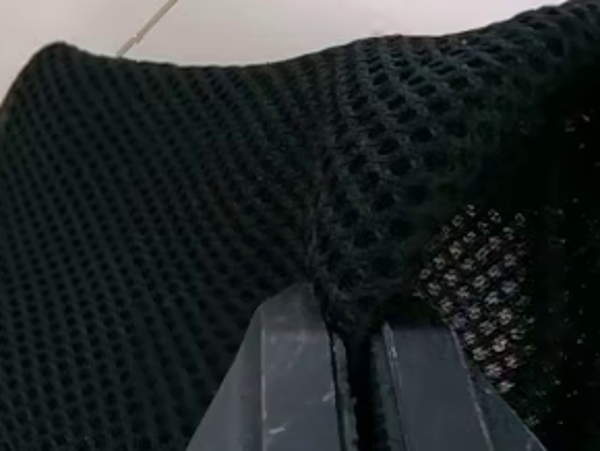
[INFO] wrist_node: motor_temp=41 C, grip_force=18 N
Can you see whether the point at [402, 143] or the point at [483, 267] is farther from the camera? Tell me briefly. The point at [483, 267], by depth.
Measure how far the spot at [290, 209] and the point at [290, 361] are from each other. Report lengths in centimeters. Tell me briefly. 6.3 centimetres or so.
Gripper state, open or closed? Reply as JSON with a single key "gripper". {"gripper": "closed"}
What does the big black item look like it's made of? It looks like a black mesh fabric with lots of small holes.
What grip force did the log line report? 18 N
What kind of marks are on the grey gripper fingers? light scratches and scuffs
